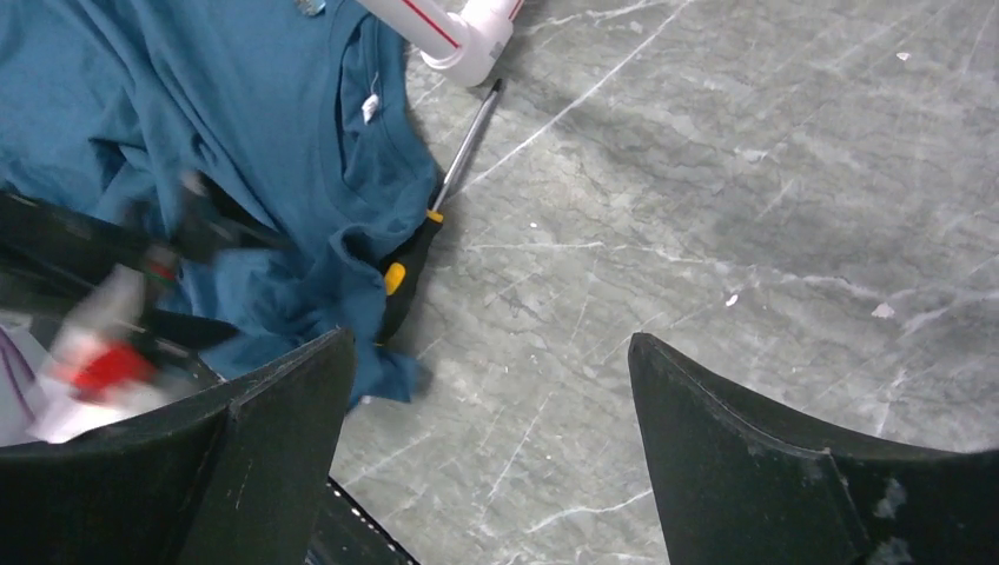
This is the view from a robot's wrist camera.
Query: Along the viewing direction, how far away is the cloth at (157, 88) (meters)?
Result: 0.421m
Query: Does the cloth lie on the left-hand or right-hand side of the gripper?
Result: left
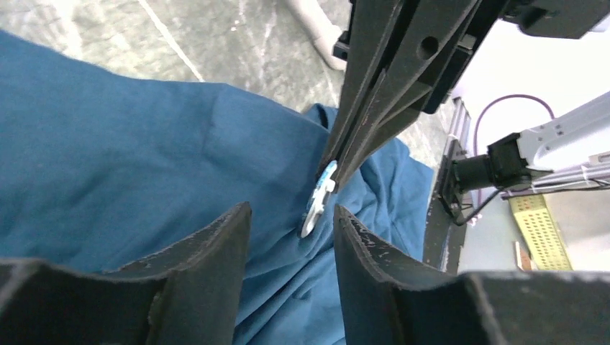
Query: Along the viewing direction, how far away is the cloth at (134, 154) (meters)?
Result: 0.199m
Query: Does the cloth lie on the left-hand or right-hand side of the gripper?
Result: left
